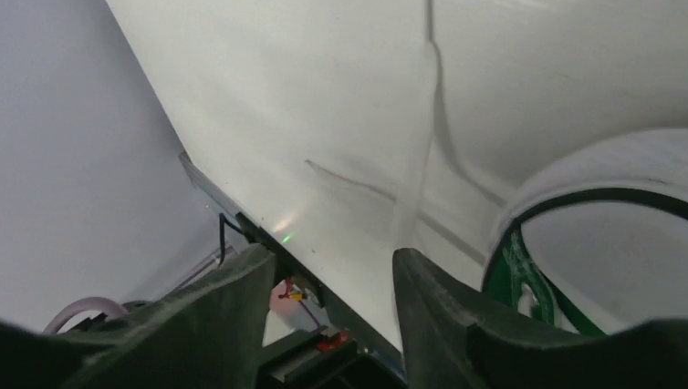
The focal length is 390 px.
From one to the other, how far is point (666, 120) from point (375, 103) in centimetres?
12.5

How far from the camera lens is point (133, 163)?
2.163 feet

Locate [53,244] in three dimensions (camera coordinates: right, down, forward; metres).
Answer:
(-0.476, 0.082, 0.630)

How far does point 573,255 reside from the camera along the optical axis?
0.122m

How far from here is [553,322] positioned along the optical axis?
0.143m

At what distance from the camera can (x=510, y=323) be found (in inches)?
2.69

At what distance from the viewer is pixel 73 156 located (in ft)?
1.917

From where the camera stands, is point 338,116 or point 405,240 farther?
point 405,240

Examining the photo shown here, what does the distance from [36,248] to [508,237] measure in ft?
2.379

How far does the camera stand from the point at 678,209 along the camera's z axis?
0.092m

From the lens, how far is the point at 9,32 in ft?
1.516

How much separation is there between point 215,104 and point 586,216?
0.377 m

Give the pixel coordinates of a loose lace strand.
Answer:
[422,154]

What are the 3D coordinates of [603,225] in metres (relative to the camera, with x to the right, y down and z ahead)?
(0.071, 0.009, 0.108)

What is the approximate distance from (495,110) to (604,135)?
0.129 feet

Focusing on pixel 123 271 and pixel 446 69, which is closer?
pixel 446 69

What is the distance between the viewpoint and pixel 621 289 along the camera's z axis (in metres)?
0.112

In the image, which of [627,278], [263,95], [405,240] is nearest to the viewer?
[627,278]
